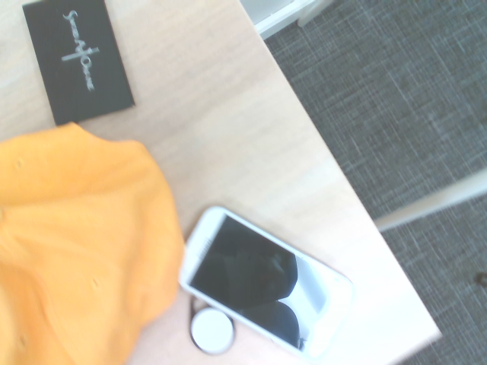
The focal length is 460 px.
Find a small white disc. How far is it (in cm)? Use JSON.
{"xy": [211, 332], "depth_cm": 34.9}
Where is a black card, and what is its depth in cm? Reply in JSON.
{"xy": [75, 61], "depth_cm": 35.0}
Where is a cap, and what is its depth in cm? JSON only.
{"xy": [75, 251], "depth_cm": 26.8}
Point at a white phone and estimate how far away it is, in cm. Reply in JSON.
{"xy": [266, 280], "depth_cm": 34.9}
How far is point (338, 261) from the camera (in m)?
0.357
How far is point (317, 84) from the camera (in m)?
1.078
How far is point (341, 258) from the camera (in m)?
0.357
